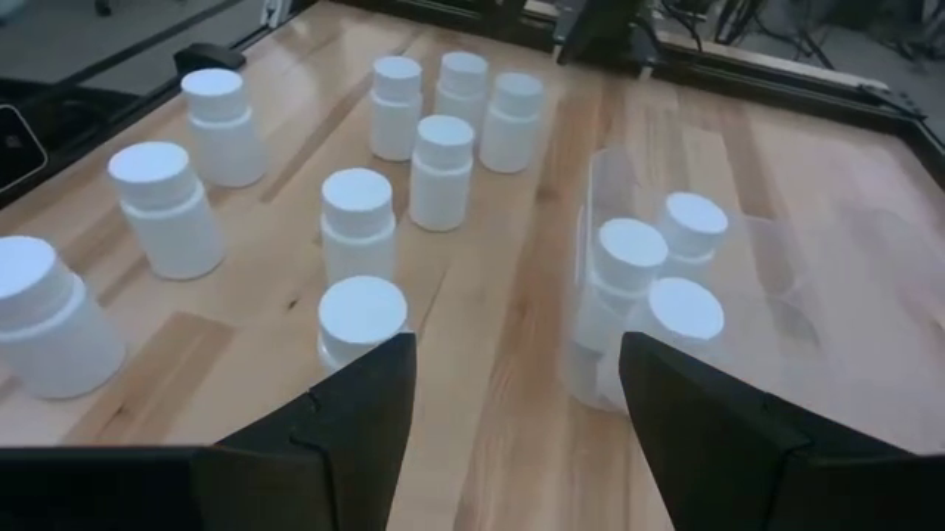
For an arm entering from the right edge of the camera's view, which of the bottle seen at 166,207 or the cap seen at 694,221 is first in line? The cap.
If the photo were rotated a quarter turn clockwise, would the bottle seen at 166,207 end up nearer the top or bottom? Top.
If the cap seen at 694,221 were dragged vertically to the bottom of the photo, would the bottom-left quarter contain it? No.
